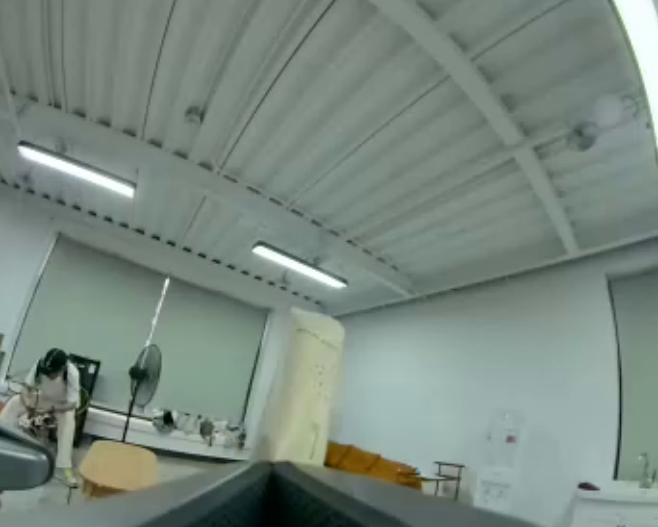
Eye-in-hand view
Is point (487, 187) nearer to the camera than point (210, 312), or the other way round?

Point (487, 187).

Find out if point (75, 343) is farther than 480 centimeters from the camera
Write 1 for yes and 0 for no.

0

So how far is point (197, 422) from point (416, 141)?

Around 422 centimeters.

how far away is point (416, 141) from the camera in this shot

Around 208 centimeters.

